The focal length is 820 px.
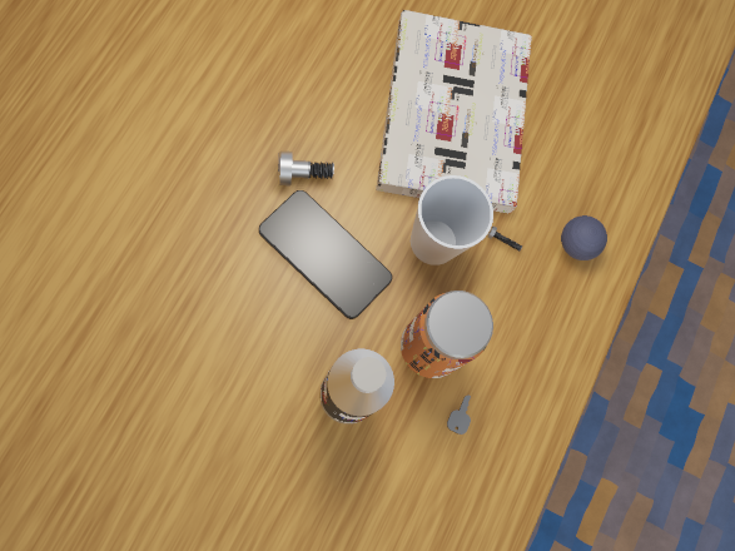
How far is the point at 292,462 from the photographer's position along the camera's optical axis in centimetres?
84.6

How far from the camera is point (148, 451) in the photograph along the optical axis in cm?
83.0

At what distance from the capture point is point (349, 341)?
0.886 meters

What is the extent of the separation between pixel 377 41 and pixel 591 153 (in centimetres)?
29.1

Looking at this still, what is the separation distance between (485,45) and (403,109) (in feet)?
0.439

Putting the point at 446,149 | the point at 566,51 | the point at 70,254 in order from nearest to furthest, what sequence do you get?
the point at 70,254, the point at 446,149, the point at 566,51

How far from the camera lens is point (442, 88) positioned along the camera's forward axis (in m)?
0.949

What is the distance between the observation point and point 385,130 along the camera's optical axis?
93.9 cm

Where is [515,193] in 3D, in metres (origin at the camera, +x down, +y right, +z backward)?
(-0.094, 0.169, -0.928)

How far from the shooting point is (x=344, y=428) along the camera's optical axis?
2.828ft

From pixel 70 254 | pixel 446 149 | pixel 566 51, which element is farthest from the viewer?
pixel 566 51

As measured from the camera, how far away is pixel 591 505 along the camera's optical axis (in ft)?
5.774

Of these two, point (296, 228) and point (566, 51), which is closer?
point (296, 228)

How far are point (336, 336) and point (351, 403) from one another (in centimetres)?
15.4

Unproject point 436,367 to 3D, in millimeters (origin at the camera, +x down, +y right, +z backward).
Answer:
(92, 69, -816)

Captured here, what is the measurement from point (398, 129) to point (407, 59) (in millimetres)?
90

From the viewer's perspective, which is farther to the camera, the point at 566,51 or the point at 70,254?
the point at 566,51

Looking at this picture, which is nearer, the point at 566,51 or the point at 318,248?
the point at 318,248

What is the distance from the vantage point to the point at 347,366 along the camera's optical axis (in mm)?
740

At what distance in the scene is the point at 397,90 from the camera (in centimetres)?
94.1

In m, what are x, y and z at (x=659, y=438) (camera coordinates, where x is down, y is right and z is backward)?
(0.367, 0.655, -1.818)

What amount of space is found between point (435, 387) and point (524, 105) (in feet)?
1.140

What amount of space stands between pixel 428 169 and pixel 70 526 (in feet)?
1.730
